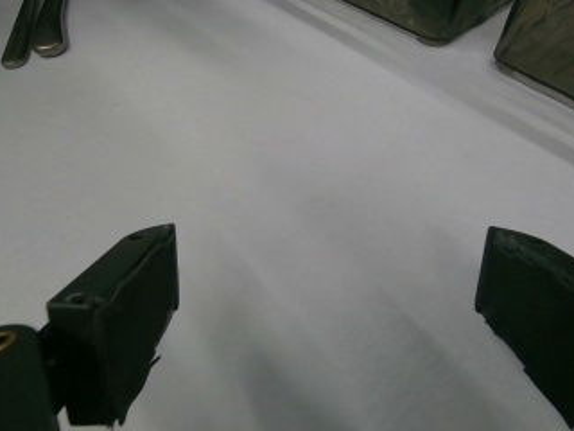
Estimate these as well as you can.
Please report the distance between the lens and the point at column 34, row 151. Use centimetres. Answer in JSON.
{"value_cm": 18.0}
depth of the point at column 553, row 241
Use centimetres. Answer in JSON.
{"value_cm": 12.9}
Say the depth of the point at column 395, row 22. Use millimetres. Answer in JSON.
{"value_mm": 212}
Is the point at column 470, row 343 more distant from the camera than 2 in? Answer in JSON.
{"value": true}
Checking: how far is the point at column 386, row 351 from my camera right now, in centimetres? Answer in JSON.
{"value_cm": 11.4}
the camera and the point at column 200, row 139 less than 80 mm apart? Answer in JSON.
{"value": false}
